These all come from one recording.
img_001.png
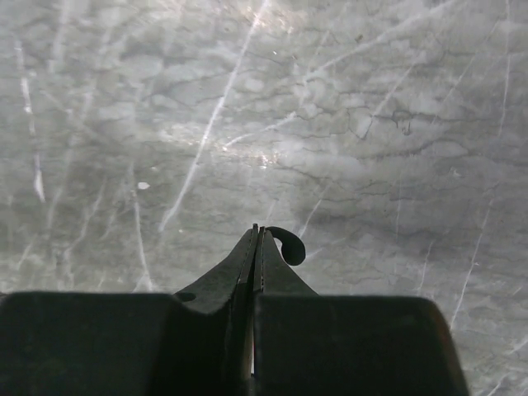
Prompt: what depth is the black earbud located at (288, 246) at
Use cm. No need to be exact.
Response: 20

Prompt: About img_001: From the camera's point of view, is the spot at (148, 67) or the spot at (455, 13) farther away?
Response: spot at (148, 67)

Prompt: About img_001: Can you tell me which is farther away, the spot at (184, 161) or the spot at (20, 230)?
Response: spot at (20, 230)

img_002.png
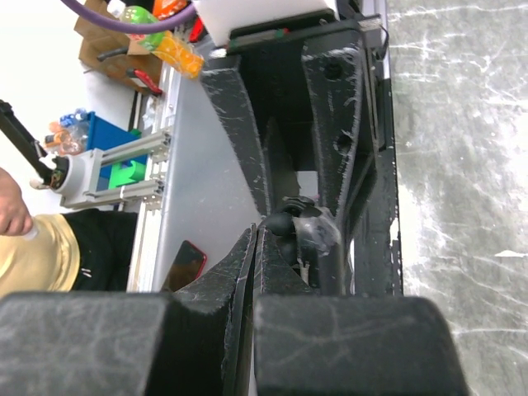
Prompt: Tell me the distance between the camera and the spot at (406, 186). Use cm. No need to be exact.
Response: 45

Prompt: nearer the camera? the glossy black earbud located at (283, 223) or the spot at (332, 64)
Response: spot at (332, 64)

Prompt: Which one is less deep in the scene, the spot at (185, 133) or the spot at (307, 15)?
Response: spot at (307, 15)

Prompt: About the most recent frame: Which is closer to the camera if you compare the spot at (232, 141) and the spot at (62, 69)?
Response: spot at (232, 141)

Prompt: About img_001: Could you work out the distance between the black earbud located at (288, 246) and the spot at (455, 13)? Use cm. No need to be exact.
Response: 14

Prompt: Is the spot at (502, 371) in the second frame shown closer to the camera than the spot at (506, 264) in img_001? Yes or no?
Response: No.

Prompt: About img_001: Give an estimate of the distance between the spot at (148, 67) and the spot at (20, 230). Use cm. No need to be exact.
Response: 18

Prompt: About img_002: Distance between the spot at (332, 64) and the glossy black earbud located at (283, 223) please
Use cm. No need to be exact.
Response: 7

